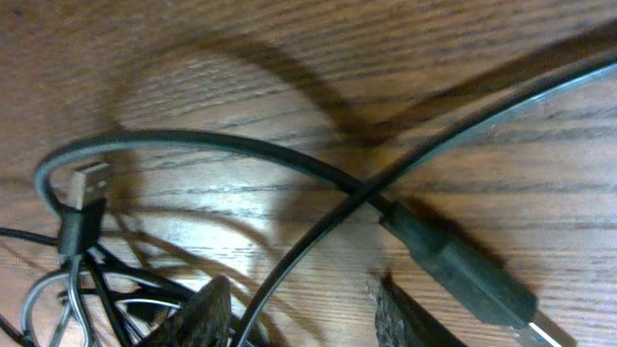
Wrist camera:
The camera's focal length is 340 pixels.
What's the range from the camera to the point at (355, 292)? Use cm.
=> 10 cm
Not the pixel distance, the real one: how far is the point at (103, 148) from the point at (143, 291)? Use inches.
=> 2 in
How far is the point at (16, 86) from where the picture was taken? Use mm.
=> 108 mm
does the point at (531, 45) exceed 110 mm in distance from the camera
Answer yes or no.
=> no
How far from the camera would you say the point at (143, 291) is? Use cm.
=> 13 cm
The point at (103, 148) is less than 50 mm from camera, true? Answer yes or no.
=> no
